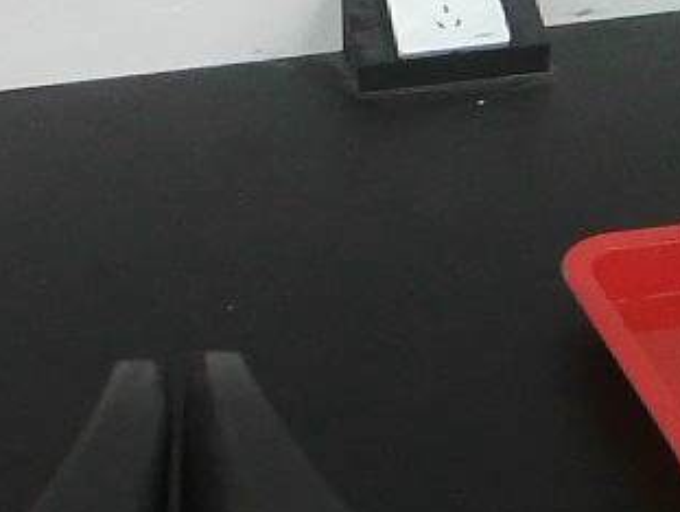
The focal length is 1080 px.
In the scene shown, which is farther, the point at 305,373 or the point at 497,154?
the point at 497,154

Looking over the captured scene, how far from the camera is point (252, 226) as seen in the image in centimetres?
68.2

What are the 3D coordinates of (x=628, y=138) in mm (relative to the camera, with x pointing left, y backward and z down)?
(-190, -756, -79)

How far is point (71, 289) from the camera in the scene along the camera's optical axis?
2.072 ft

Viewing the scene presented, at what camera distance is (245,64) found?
0.90m

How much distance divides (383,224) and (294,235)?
0.182 feet

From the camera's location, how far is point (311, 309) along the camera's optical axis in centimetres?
60.7

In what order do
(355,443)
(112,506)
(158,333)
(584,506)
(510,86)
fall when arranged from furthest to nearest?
1. (510,86)
2. (158,333)
3. (355,443)
4. (584,506)
5. (112,506)

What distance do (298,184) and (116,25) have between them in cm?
25.9

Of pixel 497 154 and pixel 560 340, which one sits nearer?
pixel 560 340

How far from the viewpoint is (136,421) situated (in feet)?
0.33

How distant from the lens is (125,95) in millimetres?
858

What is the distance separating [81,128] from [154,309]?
10.16 inches

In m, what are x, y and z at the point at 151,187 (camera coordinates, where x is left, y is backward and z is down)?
(0.128, -0.732, -0.047)

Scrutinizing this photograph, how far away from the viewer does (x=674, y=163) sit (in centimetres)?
72.7

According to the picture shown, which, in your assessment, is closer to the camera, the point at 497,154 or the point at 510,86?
the point at 497,154

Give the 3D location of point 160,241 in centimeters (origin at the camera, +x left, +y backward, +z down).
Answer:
(11.1, -67.1, -0.8)

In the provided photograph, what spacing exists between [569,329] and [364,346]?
104 millimetres

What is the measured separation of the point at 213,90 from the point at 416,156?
0.643 ft

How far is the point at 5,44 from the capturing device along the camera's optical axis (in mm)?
865

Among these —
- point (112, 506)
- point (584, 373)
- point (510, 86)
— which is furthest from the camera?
point (510, 86)

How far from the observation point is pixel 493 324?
588 millimetres

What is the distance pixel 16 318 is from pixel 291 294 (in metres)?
0.16
